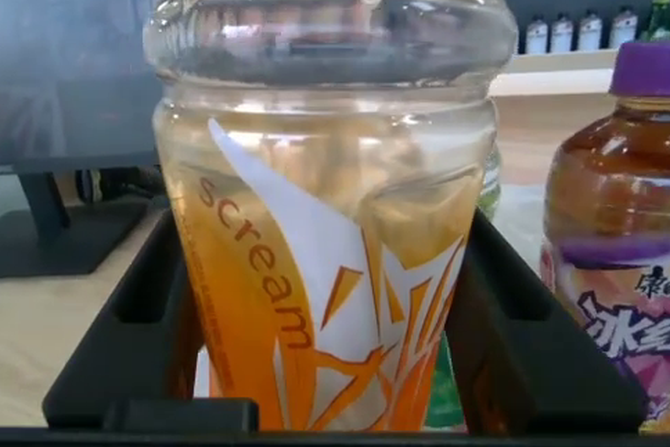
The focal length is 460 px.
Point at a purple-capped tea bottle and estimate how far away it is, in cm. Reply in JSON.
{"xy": [645, 231], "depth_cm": 15.2}
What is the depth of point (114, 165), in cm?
51.9
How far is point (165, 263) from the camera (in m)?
0.096
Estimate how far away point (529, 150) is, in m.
0.479
